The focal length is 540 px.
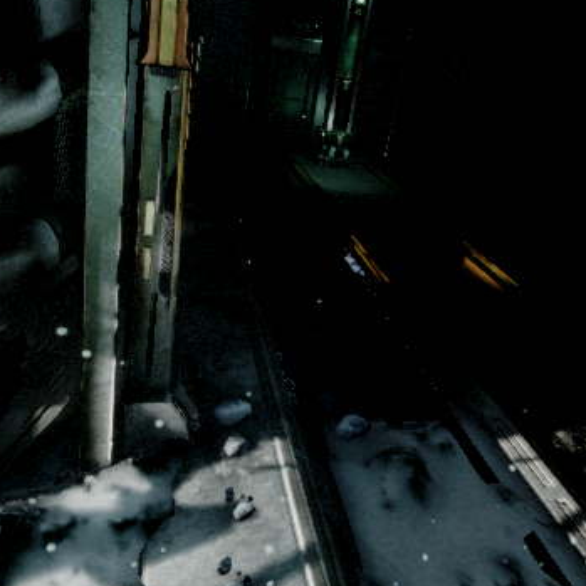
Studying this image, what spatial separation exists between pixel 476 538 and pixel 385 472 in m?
0.60

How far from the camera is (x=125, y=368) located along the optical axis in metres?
3.21

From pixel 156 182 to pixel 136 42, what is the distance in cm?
62

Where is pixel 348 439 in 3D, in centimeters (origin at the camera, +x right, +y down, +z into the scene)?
(38, 96, 392)

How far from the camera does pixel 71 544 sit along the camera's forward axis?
241 cm

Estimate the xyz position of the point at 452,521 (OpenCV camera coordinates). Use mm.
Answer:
(942, 1303, 3447)

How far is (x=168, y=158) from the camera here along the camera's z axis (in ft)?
6.82

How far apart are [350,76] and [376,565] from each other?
30.6 feet

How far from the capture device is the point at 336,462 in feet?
11.9

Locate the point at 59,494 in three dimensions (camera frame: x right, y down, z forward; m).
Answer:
(-1.05, 0.87, 2.62)

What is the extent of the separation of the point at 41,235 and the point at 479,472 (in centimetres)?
313

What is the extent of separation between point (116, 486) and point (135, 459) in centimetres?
15

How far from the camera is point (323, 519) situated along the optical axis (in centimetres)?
295

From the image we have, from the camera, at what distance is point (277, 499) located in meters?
2.88

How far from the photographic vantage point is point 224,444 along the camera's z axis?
315cm

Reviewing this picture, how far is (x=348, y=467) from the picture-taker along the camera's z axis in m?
3.62

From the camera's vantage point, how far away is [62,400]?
3.10 metres

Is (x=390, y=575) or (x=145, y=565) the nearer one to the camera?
(x=145, y=565)

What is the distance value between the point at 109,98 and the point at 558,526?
357 centimetres
